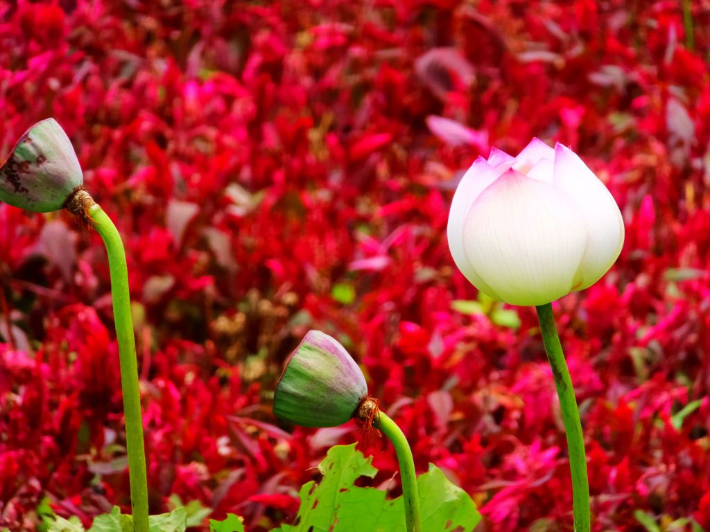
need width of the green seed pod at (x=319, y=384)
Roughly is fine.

2 inches

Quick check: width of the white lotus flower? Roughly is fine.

4 inches

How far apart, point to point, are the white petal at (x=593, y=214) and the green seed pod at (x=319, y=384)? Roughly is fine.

7 inches

